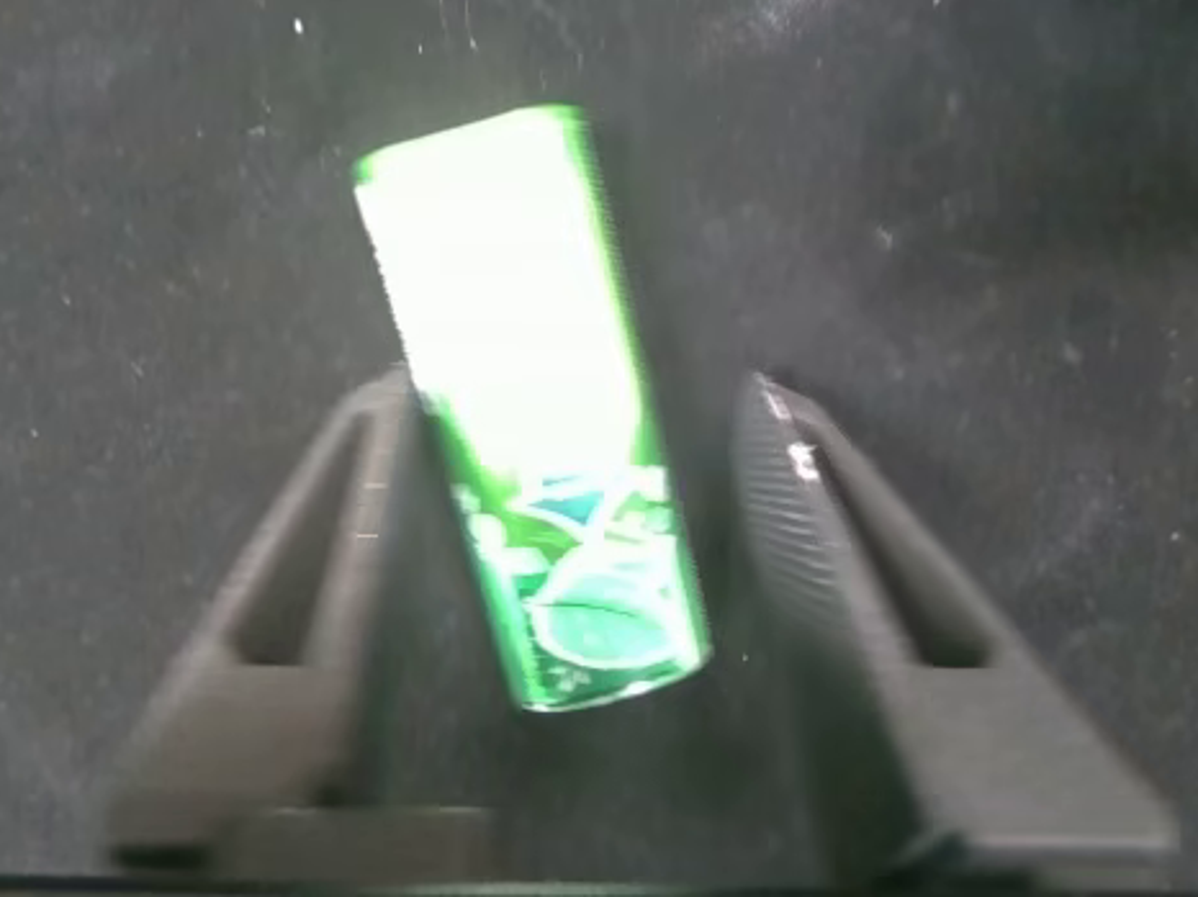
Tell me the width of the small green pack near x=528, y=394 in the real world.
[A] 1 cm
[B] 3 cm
[B]
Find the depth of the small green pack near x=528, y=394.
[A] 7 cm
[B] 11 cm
[B]
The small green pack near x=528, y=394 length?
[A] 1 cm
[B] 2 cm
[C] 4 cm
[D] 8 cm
[D]
